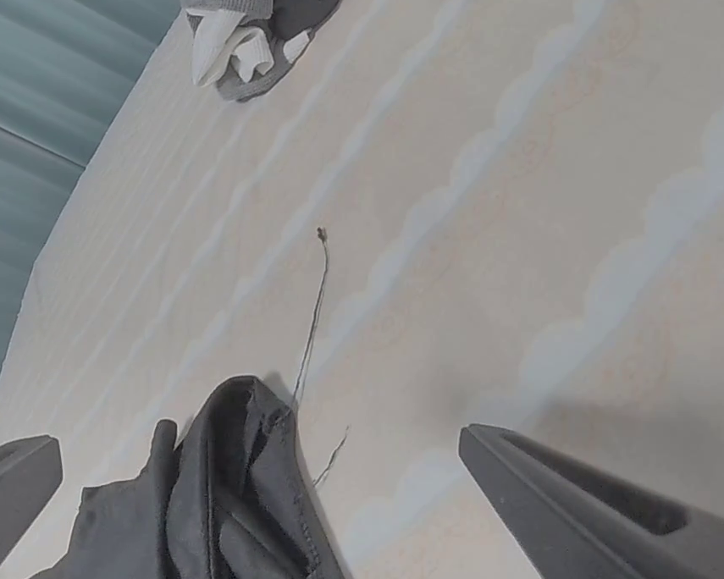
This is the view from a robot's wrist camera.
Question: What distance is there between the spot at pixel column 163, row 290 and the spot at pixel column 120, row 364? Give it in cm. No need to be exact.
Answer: around 9 cm

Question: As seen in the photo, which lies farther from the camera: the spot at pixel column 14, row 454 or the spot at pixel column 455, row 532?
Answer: the spot at pixel column 455, row 532

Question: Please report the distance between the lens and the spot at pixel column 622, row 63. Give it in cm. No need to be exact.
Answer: around 14 cm

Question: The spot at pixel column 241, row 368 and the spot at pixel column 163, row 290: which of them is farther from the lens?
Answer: the spot at pixel column 163, row 290

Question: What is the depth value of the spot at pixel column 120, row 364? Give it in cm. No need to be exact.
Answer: around 36 cm

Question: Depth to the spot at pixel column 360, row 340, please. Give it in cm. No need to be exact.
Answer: around 19 cm

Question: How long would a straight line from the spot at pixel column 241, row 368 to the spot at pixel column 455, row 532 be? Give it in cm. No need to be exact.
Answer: around 14 cm

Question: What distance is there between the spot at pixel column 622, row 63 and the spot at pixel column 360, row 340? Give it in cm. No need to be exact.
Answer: around 14 cm

